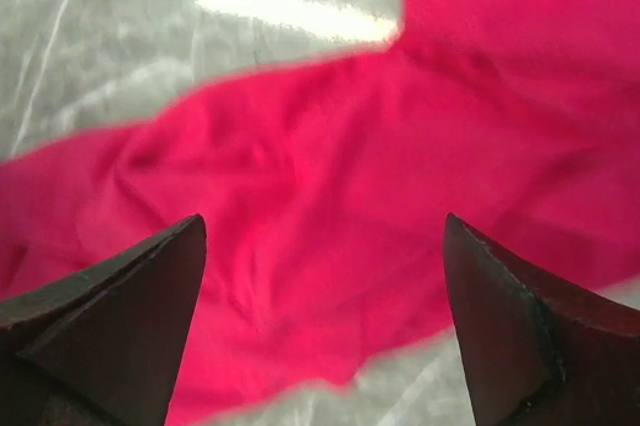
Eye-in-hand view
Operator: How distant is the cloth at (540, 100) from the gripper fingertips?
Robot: approximately 9.8 centimetres
